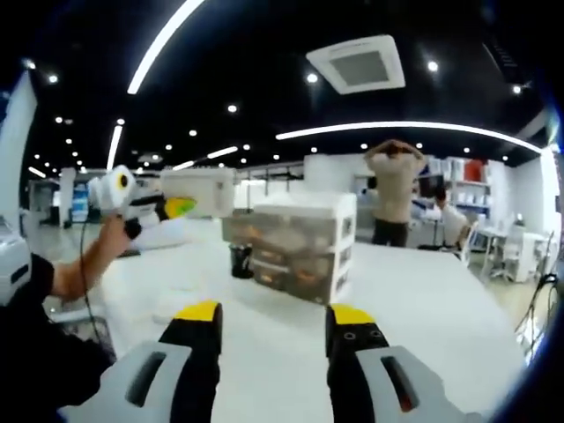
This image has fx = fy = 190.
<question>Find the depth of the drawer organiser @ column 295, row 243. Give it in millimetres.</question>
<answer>412 mm</answer>
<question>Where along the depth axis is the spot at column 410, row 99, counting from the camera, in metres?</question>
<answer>2.012 m</answer>
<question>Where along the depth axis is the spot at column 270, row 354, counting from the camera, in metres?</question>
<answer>0.235 m</answer>
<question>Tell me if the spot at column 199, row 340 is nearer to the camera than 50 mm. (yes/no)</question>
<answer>no</answer>
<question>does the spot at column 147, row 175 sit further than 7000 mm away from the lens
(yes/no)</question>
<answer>no</answer>
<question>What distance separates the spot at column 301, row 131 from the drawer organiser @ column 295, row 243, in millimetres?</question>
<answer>3752 mm</answer>
